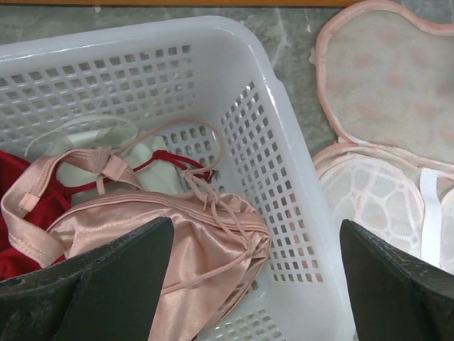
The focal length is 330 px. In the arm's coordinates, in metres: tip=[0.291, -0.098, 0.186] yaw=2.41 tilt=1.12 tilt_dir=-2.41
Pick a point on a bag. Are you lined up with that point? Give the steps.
Bag: pixel (221, 242)
Going straight down, the gripper lands at: (229, 239)
Error right in the image ~ -0.006 m
Error up in the image ~ -0.003 m
Image right, in the arm's axes = (cos(yaw), sin(yaw)) = (cos(2.41), sin(2.41)) = (-0.744, 0.668)
Image up, in the arm's axes = (-sin(yaw), cos(yaw)) = (-0.668, -0.744)
Move = error right * image right + error up * image up = -0.006 * (-0.744, 0.668) + (-0.003) * (-0.668, -0.744) = (0.006, -0.002) m
New position = tip + move = (0.291, -0.098) + (0.006, -0.002) = (0.297, -0.100) m
Length of the move = sqrt(0.006**2 + (-0.002)**2) = 0.006 m
Lined up (within 0.02 m)? 0.006 < 0.02, so yes
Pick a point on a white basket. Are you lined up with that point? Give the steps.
White basket: pixel (158, 72)
Going straight down, the gripper lands at: (229, 239)
Error right in the image ~ -0.062 m
Error up in the image ~ 0.127 m
Image right, in the arm's axes = (cos(yaw), sin(yaw)) = (cos(2.41), sin(2.41)) = (-0.744, 0.668)
Image up, in the arm's axes = (-sin(yaw), cos(yaw)) = (-0.668, -0.744)
Move = error right * image right + error up * image up = -0.062 * (-0.744, 0.668) + 0.127 * (-0.668, -0.744) = (-0.039, -0.136) m
New position = tip + move = (0.291, -0.098) + (-0.039, -0.136) = (0.252, -0.234) m
Length of the move = sqrt((-0.039)**2 + (-0.136)**2) = 0.141 m
Lined up (within 0.02 m)? 0.141 >= 0.02, so no
